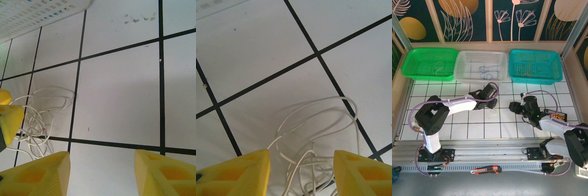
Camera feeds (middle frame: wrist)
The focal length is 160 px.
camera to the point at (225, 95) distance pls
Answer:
14.1 centimeters
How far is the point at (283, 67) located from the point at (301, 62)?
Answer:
1.7 centimeters
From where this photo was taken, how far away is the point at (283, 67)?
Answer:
14.4 centimeters
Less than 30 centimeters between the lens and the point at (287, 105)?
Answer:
yep
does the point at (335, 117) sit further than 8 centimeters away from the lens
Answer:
yep
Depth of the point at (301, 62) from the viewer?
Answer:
14.4 centimeters
